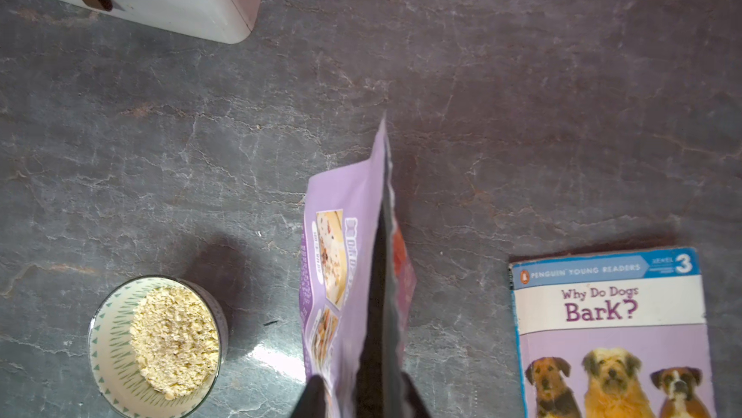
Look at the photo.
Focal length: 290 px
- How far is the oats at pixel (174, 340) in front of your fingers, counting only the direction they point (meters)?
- 0.12 m
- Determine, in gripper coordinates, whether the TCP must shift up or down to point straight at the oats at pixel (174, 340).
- down
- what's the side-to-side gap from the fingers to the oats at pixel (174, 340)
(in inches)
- 6 in to the left
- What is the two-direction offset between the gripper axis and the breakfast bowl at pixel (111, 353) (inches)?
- 9 in to the left; 5 in down
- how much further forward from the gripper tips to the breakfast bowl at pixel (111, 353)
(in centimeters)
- 12 cm
